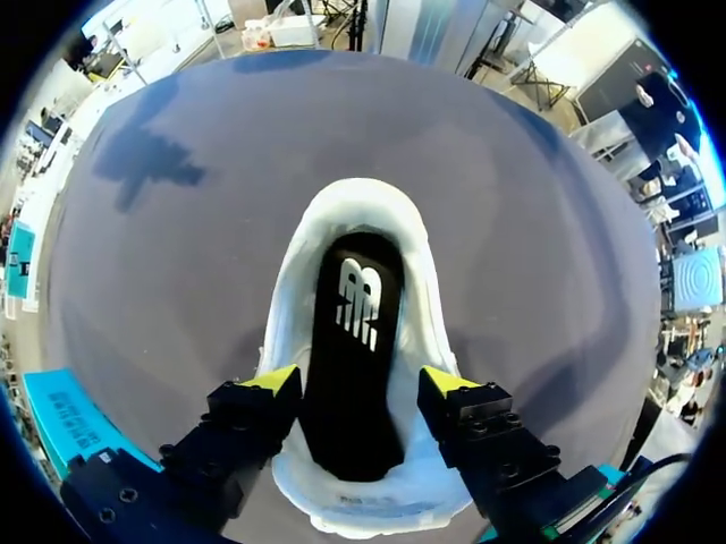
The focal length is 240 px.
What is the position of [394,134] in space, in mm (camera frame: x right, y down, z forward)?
(36, -154, 224)

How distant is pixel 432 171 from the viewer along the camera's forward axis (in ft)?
0.720

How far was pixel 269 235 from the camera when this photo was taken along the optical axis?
0.660ft

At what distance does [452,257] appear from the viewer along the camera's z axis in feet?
0.683

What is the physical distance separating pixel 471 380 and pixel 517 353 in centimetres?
6.1

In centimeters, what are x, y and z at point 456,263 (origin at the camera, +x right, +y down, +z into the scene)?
(8.7, -1.3, 20.8)

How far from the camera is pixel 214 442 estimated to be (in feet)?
0.167

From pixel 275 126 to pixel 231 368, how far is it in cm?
25.5

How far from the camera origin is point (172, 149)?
209 millimetres

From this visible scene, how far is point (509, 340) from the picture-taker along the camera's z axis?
201mm

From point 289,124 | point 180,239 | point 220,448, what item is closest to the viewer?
point 220,448

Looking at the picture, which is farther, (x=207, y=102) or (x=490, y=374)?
(x=207, y=102)

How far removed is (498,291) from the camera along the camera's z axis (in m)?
0.207

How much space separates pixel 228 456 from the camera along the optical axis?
0.047 metres

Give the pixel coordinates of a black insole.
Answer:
[355, 363]

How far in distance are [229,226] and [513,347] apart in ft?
0.994

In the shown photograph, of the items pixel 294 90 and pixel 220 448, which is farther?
pixel 294 90

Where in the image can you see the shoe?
(297,283)

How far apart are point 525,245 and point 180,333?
37.0 centimetres
